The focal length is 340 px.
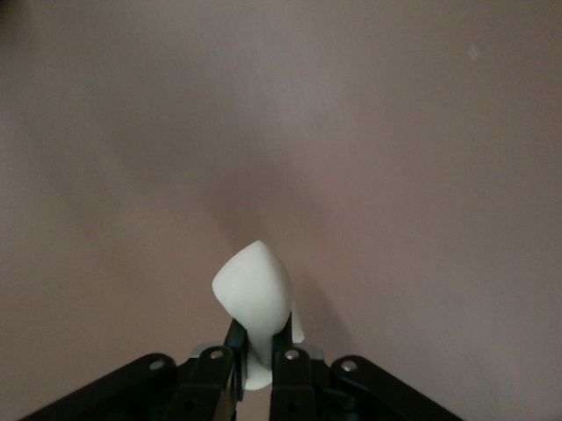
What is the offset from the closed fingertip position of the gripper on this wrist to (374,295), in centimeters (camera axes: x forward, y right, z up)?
(8.1, 7.6, 0.4)

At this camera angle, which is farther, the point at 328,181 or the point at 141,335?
the point at 141,335

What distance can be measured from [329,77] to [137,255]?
0.678 feet

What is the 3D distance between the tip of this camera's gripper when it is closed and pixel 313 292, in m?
0.095

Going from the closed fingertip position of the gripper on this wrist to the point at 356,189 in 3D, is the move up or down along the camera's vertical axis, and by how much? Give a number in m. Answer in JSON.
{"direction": "up", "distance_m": 0.081}

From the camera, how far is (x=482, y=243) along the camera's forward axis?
0.232 m

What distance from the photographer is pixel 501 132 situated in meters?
0.229

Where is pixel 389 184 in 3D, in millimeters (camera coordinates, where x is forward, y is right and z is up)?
(243, 75, 21)

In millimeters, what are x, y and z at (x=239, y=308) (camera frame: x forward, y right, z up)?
(143, -19, -40)

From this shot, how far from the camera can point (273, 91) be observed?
0.257m

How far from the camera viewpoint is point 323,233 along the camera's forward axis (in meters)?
0.251

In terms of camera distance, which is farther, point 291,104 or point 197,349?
point 291,104

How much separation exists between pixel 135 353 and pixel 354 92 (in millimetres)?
270

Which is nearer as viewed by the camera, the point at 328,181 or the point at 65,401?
the point at 65,401

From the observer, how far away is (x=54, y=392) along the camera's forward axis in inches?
11.59

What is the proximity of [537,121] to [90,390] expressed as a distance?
0.930ft

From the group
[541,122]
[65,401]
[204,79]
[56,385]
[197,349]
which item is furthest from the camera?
[56,385]

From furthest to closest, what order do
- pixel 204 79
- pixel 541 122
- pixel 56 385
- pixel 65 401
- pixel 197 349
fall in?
1. pixel 56 385
2. pixel 204 79
3. pixel 541 122
4. pixel 197 349
5. pixel 65 401

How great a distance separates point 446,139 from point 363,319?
14.0cm

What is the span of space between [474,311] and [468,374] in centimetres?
4.4

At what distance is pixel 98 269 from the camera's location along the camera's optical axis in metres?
0.285

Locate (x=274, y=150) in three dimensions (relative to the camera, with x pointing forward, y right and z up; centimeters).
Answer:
(25.7, -0.7, 4.8)

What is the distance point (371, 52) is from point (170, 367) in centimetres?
23.6

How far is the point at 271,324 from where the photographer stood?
0.140 meters

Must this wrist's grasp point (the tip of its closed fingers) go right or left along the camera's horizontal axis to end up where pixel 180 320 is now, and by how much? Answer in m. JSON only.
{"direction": "left", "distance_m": 0.073}

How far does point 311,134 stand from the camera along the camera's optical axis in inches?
9.93

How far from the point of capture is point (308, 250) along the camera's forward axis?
253 mm
